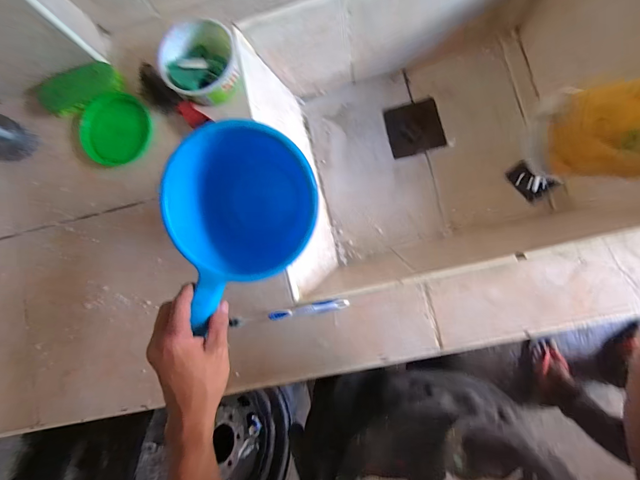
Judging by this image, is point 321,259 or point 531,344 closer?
point 321,259

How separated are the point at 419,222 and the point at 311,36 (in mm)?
387

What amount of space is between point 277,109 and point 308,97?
0.113 m

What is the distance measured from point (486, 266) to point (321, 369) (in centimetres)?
26.3

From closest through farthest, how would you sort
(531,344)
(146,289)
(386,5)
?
(146,289) < (386,5) < (531,344)

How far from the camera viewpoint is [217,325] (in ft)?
0.994

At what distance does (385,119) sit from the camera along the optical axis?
0.632 metres

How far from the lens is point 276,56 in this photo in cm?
55.1

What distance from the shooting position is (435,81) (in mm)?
634

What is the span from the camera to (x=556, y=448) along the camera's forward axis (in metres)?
1.112

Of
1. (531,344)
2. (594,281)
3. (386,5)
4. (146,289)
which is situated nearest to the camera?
(594,281)

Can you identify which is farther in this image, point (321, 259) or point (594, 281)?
point (321, 259)

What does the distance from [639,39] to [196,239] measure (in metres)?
0.685

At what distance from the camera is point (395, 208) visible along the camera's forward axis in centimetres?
60.6

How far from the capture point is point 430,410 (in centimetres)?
40.0

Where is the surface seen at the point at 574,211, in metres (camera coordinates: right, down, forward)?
(0.442, -0.049, 0.549)

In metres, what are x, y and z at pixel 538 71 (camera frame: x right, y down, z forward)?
(0.412, -0.319, 0.595)

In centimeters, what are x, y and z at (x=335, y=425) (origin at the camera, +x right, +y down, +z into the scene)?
(2.0, 24.0, 39.4)

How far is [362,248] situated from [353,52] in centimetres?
37.1

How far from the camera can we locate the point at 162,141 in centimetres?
48.1

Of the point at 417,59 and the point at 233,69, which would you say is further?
the point at 417,59

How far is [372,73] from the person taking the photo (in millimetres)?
630

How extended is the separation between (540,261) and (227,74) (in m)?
0.501
